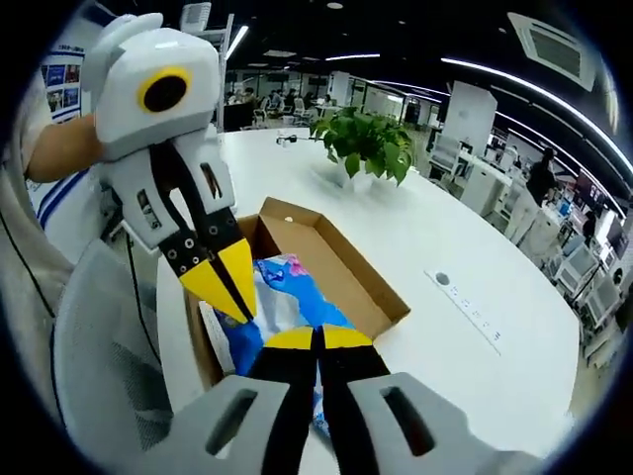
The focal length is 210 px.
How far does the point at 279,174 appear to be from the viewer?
78.2 cm

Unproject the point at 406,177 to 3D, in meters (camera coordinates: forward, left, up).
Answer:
(0.954, -0.450, 0.281)

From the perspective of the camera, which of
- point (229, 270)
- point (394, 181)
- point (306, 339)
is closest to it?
point (306, 339)

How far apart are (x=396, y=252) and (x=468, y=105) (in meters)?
5.664

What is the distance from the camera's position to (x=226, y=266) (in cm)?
11.3

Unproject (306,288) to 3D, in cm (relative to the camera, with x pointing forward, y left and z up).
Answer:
(14.8, 0.8, -4.0)

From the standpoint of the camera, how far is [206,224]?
0.111m

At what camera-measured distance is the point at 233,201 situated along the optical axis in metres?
0.122

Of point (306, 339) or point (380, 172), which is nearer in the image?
point (306, 339)

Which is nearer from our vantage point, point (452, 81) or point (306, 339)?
point (306, 339)

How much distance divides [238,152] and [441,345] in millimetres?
1143

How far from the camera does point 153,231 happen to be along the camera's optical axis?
0.090 m

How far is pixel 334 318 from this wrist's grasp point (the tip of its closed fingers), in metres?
0.005

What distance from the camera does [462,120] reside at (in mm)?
3727

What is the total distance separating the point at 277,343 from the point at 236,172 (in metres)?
0.811

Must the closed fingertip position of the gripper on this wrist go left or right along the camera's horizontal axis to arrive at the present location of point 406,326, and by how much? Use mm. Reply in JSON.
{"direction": "right", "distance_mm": 153}

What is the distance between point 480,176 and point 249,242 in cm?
306.2

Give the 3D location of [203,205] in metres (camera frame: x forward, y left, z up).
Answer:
(0.111, 0.068, 0.017)

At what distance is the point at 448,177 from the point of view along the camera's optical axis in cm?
273.2

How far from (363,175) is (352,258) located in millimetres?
403

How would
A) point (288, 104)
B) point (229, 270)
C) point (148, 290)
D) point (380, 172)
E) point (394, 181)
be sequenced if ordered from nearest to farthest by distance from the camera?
point (229, 270)
point (148, 290)
point (380, 172)
point (394, 181)
point (288, 104)

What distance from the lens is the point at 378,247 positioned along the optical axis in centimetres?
49.9

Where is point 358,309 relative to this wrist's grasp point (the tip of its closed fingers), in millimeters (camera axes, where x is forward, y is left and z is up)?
(175, -52, -62)

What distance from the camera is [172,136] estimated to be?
0.317 ft

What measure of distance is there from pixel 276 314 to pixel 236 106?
2.868 metres

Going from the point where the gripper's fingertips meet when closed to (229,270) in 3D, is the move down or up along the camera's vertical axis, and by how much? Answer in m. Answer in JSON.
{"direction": "up", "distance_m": 0.033}
